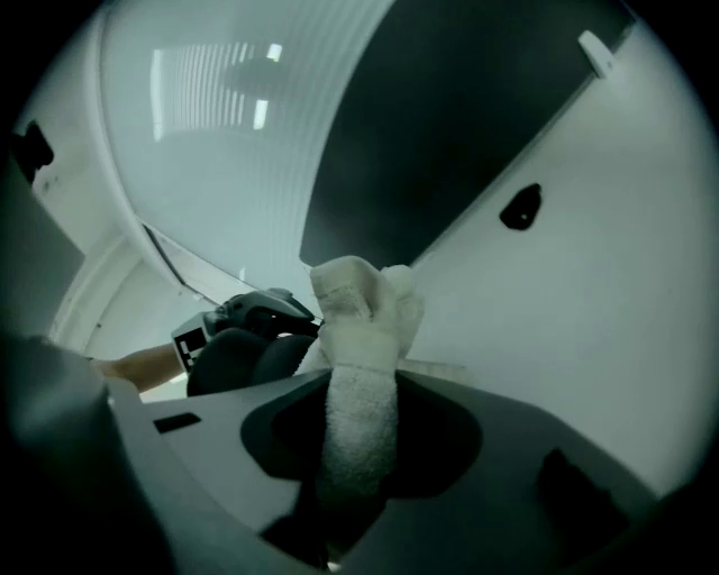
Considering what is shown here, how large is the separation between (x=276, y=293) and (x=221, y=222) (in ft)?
1.600

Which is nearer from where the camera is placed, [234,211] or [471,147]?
[471,147]

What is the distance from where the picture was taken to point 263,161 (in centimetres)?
29.1

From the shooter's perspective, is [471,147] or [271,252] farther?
[271,252]

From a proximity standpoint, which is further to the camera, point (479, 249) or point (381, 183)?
point (381, 183)

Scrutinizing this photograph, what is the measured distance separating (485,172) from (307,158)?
1.031 feet

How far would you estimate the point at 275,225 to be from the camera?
0.427 metres

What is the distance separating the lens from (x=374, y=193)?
257mm

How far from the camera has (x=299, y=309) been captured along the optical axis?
204 mm

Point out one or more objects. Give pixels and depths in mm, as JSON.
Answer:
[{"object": "cloth", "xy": [363, 327], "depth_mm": 90}]

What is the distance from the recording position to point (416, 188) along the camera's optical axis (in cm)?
23.3

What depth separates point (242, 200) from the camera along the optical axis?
380 mm

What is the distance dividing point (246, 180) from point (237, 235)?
8.82 inches

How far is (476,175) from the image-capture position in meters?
0.190

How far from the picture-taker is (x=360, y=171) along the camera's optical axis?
0.764ft

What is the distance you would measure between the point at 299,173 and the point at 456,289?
36.8cm

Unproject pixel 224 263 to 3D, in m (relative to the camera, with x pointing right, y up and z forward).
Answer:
(-0.623, 0.112, 0.641)

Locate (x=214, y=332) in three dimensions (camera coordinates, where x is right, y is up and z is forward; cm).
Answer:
(-18.5, -5.7, 17.0)
